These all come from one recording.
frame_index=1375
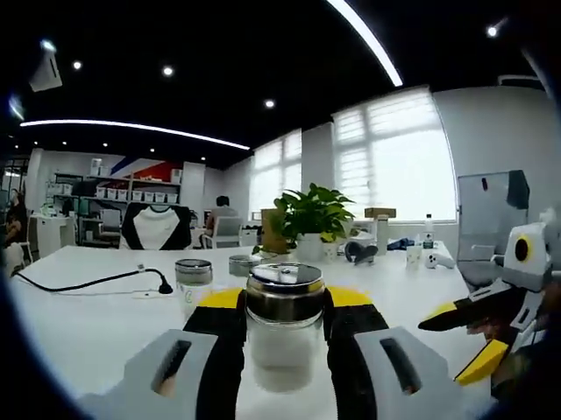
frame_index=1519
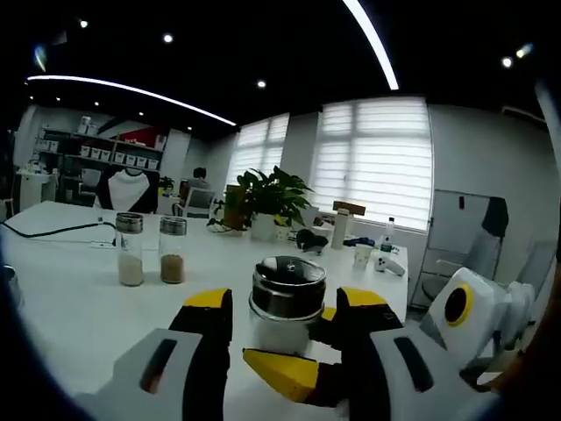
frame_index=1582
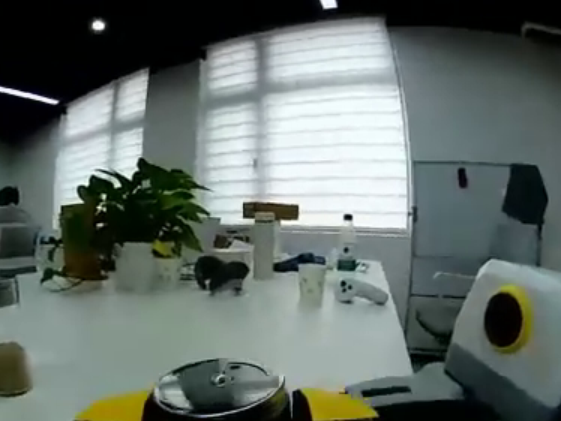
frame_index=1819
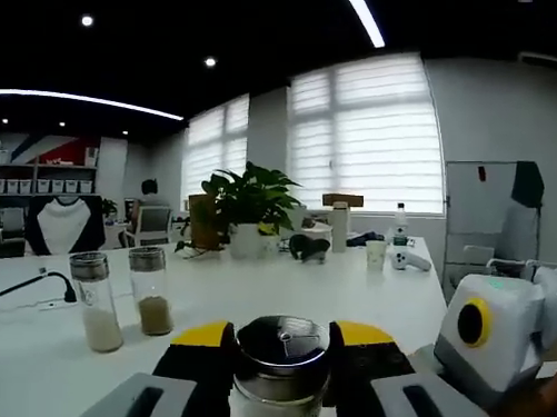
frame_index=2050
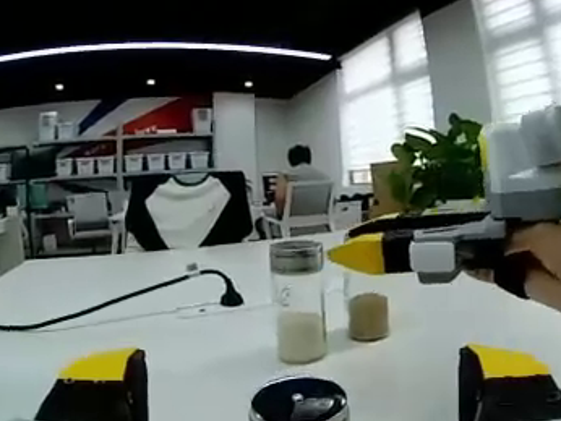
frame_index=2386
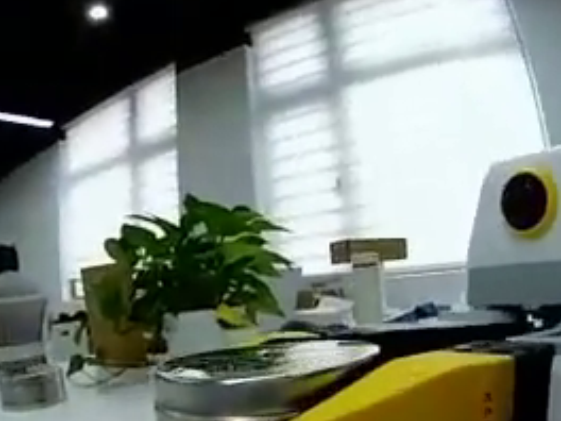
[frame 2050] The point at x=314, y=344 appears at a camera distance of 0.33 m.
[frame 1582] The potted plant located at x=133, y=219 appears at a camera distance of 0.76 m.
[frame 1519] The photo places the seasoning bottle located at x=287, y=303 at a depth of 0.08 m.
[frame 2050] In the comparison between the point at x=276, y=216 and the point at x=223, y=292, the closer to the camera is the point at x=223, y=292.
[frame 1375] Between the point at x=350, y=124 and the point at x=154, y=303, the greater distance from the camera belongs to the point at x=350, y=124.
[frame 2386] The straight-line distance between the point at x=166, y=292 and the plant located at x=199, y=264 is 0.09 m.
